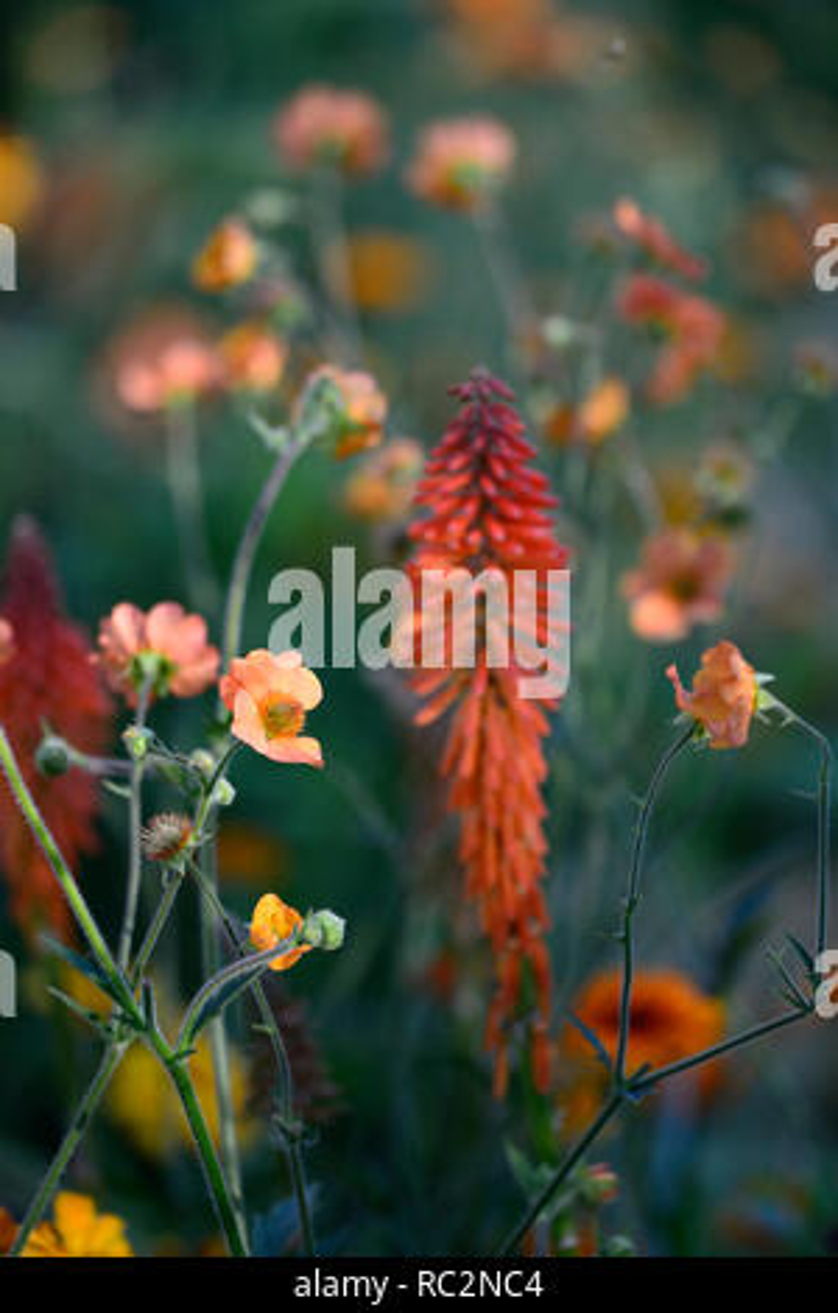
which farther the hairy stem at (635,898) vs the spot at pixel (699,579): The spot at pixel (699,579)
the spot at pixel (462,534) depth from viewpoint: 83 cm
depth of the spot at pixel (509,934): 89 cm
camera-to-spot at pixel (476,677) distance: 85 cm
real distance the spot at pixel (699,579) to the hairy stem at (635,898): 28 cm
